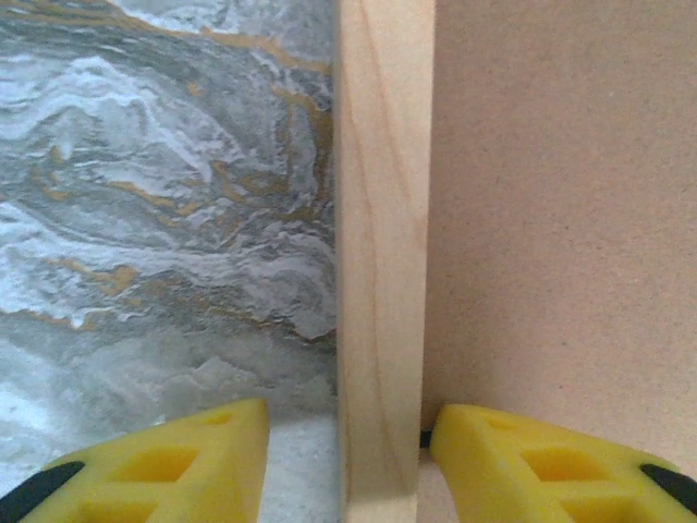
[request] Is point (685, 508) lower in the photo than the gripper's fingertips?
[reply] Yes.
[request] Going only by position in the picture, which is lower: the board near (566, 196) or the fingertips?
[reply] The fingertips are lower in the picture.
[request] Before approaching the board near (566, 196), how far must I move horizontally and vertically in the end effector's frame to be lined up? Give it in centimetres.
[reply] It's 4.2 cm to the right and 4.7 cm up in the gripper's frame.
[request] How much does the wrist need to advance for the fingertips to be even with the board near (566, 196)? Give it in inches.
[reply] About 0.6 in along the axis.
